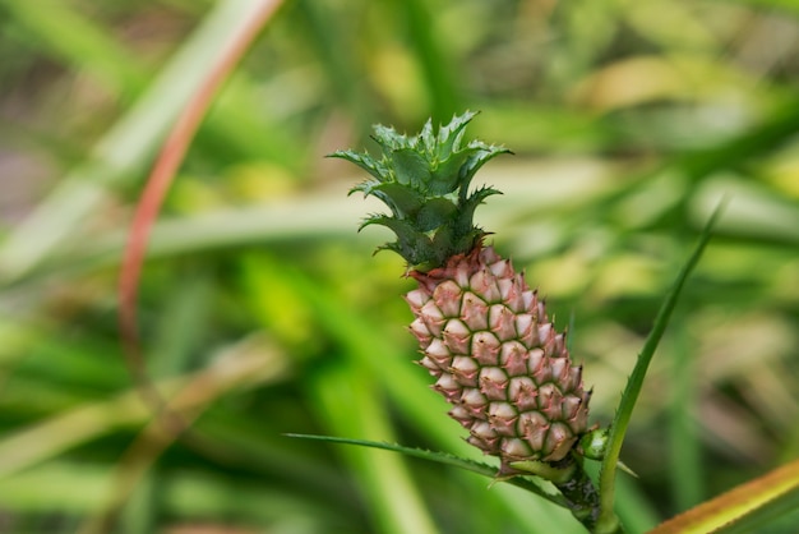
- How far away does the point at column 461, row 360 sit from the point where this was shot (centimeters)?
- 61.5 centimetres
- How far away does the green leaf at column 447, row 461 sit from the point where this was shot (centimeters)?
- 60.4 centimetres
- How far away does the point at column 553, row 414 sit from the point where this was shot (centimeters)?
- 61.8 centimetres
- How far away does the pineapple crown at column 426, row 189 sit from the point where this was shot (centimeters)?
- 59.9 centimetres
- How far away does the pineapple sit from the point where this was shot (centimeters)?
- 60.8 centimetres
